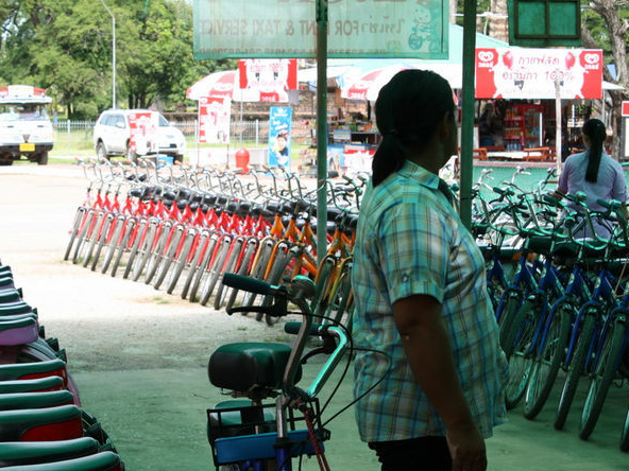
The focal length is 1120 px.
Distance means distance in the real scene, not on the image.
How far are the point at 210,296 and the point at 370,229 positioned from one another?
8.64m

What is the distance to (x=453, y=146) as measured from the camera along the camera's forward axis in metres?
2.93

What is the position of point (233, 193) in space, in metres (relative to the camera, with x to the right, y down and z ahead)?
(-0.88, -0.46, 12.14)

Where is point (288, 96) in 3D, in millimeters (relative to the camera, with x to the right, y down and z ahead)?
(-501, -2675, 21478)

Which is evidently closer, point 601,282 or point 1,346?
point 1,346

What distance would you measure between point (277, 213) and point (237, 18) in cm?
233

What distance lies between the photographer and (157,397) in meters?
7.36

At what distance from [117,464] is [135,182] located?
33.3 feet

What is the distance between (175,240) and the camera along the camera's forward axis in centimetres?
1194

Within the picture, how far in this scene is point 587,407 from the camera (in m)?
6.50

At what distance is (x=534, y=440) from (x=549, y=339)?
2.40 feet

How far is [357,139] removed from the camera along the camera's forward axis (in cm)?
2690

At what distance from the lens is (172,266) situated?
40.0 ft

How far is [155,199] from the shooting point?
1276 centimetres

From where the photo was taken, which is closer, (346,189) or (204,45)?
(204,45)

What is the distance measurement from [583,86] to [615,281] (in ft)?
46.6

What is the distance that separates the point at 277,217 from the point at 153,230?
7.58 ft

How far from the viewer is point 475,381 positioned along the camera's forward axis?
279 cm

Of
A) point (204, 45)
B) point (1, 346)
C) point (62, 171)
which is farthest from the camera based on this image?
point (62, 171)

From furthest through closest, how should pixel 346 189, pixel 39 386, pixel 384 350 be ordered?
pixel 346 189 > pixel 39 386 > pixel 384 350

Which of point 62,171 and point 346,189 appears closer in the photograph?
point 346,189

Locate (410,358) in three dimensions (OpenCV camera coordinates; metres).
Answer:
(0.22, 0.29, 2.63)

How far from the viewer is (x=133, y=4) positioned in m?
55.0
